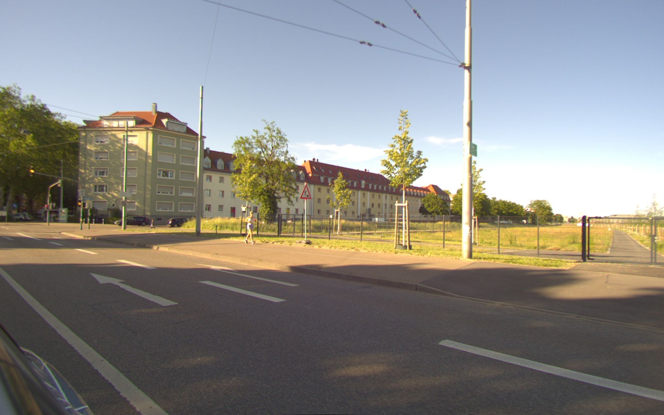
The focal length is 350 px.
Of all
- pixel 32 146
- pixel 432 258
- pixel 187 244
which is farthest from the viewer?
pixel 32 146

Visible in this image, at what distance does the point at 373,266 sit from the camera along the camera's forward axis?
11.3 m

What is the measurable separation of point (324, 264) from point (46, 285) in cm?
752

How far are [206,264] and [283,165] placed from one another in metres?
39.1

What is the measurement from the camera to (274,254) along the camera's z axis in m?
14.9

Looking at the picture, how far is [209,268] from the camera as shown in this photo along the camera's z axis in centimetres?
1210

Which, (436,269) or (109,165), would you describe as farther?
(109,165)

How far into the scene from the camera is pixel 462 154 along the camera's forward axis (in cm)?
1155

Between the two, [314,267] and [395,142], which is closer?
[314,267]

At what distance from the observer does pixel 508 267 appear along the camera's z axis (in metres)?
10.8

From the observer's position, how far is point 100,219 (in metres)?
60.6

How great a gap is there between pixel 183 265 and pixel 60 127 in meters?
75.8

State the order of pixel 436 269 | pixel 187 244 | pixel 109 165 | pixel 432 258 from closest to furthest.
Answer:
pixel 436 269, pixel 432 258, pixel 187 244, pixel 109 165

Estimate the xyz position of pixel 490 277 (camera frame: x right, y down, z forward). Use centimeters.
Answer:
(427, 182, 903)

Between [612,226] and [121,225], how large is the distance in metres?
54.9

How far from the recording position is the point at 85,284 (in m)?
8.38

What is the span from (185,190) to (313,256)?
57834 millimetres

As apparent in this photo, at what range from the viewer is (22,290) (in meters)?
7.58

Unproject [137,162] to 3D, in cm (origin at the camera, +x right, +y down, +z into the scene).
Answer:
(-3362, -759, 6126)

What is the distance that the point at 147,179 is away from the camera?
6089 cm

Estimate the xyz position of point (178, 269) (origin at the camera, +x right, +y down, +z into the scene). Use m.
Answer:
(-4.93, 2.05, 11.47)

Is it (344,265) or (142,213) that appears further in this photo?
(142,213)

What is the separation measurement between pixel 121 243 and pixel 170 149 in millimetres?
45727
